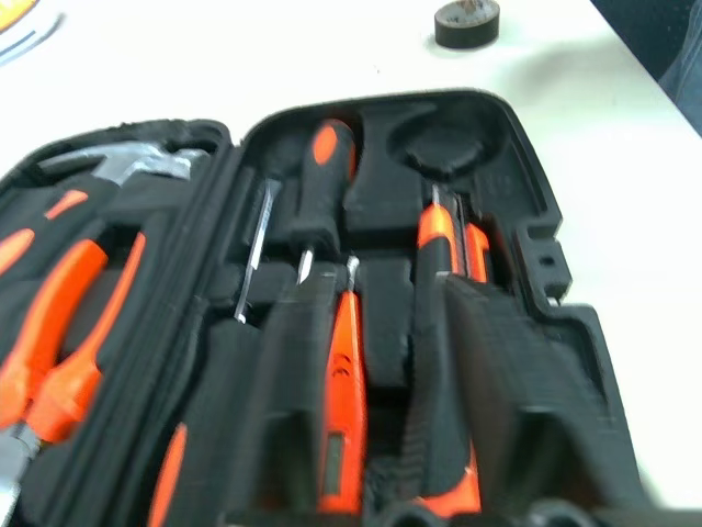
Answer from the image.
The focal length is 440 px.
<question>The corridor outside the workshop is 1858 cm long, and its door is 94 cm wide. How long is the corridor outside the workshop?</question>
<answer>The corridor outside the workshop is 1858 cm long.</answer>
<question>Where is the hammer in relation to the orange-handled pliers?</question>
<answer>The hammer is next to the pliers, in the same side of the black tool case.</answer>
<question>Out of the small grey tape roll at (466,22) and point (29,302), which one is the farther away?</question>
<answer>small grey tape roll at (466,22)</answer>
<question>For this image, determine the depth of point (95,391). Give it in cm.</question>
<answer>13</answer>
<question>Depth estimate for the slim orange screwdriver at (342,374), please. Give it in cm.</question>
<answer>13</answer>
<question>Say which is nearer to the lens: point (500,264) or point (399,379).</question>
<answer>point (399,379)</answer>
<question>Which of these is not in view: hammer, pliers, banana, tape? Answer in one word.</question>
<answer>Banana</answer>
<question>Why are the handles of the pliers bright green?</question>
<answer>They aren't green; they're orange.</answer>
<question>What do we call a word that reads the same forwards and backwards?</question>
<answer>A word that reads the same forwards and backwards is called a palindrome.</answer>
